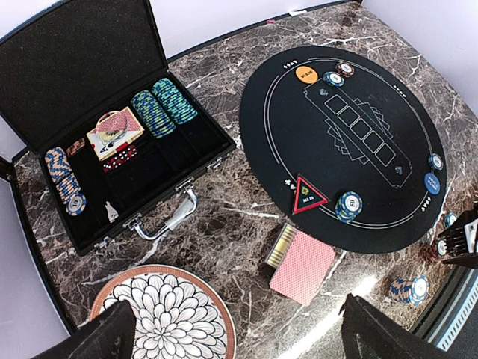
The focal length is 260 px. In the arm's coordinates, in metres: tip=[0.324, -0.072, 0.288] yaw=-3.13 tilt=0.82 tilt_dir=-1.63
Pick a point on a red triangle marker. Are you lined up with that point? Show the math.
Red triangle marker: at (309, 197)
Going straight down, the gripper lands at: (223, 291)
Gap right in the image: about 0.139 m
Gap up in the image: about 0.140 m
Image right, in the arm's axes = (cos(yaw), sin(yaw)) = (cos(-3.13), sin(-3.13)) = (-1.000, -0.012)
Image up, in the arm's axes = (-sin(yaw), cos(yaw)) = (0.012, -1.000)
Move = gap right * image right + gap up * image up = 0.139 * (-1.000, -0.012) + 0.140 * (0.012, -1.000) = (-0.137, -0.142) m
New position = tip + move = (0.324, -0.072) + (-0.137, -0.142) = (0.187, -0.214) m
Distance to move = sqrt((-0.137)^2 + (-0.142)^2) = 0.197 m
Lined up (within 0.02 m)? 0.197 >= 0.02, so no
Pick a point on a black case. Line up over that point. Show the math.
Black case: at (75, 63)
Going straight down, the gripper lands at: (223, 291)
Gap right in the image: about -0.239 m
Gap up in the image: about 0.313 m
Image right, in the arm's axes = (cos(yaw), sin(yaw)) = (cos(-3.13), sin(-3.13)) = (-1.000, -0.012)
Image up, in the arm's axes = (-sin(yaw), cos(yaw)) = (0.012, -1.000)
Move = gap right * image right + gap up * image up = -0.239 * (-1.000, -0.012) + 0.313 * (0.012, -1.000) = (0.243, -0.310) m
New position = tip + move = (0.324, -0.072) + (0.243, -0.310) = (0.567, -0.382) m
Distance to move = sqrt(0.243^2 + (-0.310)^2) = 0.394 m
Lined up to begin with (within 0.02 m)? 0.394 >= 0.02, so no
